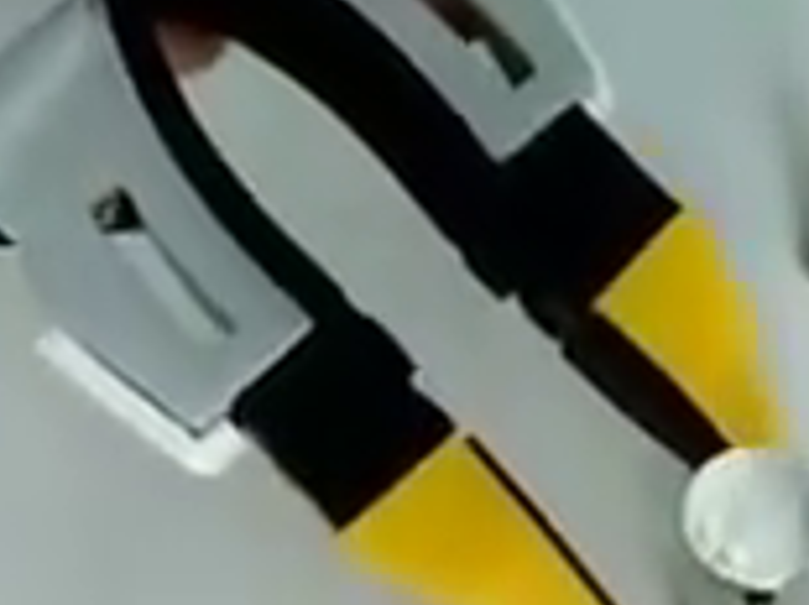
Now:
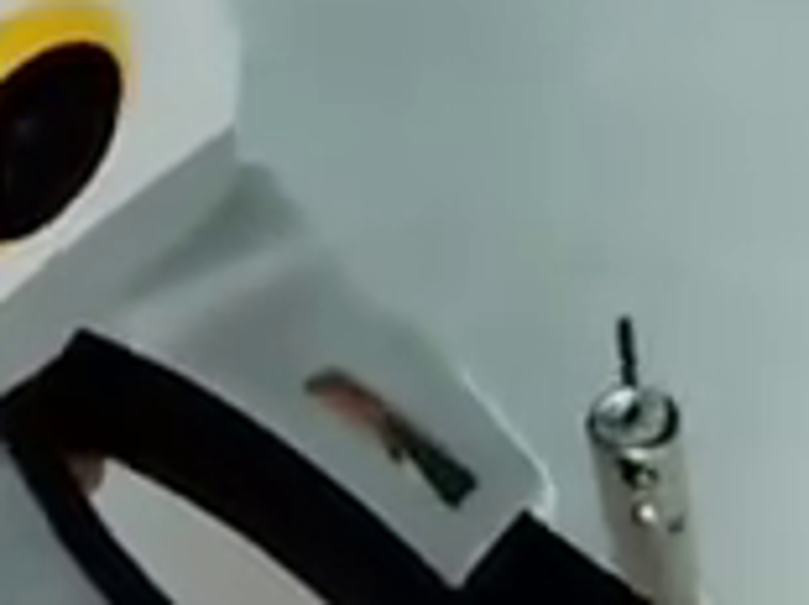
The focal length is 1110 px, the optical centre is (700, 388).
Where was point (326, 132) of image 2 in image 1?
out of view
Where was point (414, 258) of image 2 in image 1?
out of view
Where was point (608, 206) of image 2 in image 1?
out of view
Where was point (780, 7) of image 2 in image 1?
out of view
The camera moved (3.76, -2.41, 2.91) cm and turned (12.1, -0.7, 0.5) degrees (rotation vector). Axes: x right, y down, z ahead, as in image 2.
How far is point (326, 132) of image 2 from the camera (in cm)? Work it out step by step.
In image 1: out of view, so can't triangulate
Depth: about 32.1 cm
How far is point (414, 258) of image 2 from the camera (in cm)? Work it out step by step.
In image 1: out of view, so can't triangulate
Depth: about 28.0 cm
